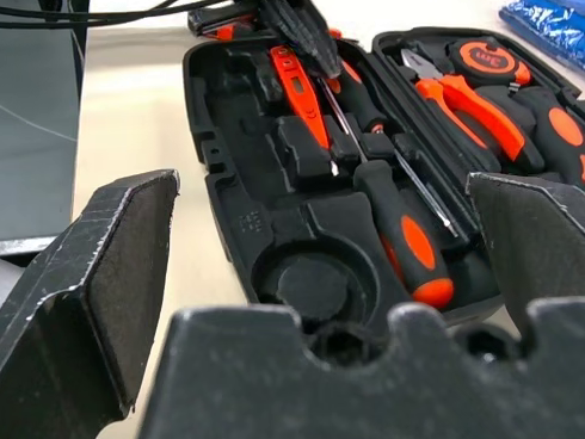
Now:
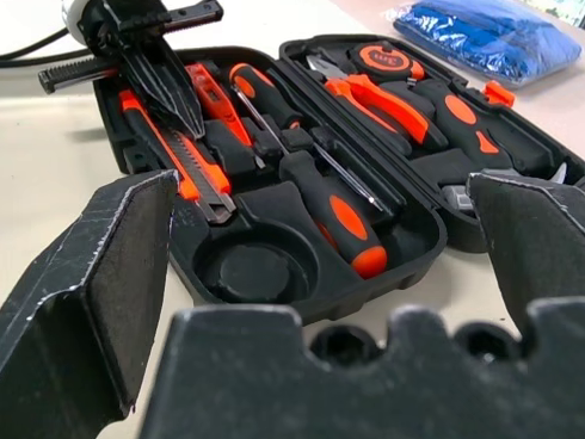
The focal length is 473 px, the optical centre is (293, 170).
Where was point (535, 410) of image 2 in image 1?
on the gripper
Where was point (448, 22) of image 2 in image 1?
[563, 15]
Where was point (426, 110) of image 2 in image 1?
[525, 123]
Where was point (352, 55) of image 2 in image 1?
[451, 52]
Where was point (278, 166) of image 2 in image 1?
[353, 174]
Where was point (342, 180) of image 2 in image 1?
[418, 196]
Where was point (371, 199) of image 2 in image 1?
[447, 222]
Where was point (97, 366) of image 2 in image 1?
on the gripper
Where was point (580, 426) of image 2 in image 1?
on the gripper
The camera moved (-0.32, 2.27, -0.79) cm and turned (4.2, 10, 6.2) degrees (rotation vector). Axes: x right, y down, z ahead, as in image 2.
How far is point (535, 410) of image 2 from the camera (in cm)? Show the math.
Same point in image 1: it moves with the camera, so can't triangulate
Depth ≈ 3.9 cm
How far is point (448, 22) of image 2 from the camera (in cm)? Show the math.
Same point in image 1: (563, 15)
Lens distortion: small
Corrected for the turn = (563, 15) rotated by (-4.2, -10, -6.2) degrees = (444, 41)
Disparity in y = 41 − 22 = 19 px
Pixels from centre = 41 − 170 = -129 px
Depth = (focal length × move down − pixels from centre × move ahead) / disparity = (473 × 2.27 − (-129) × (-0.79)) / 19 = (1073.71 − 101.91) / 19 = 971.8 / 19 = 51.1 cm
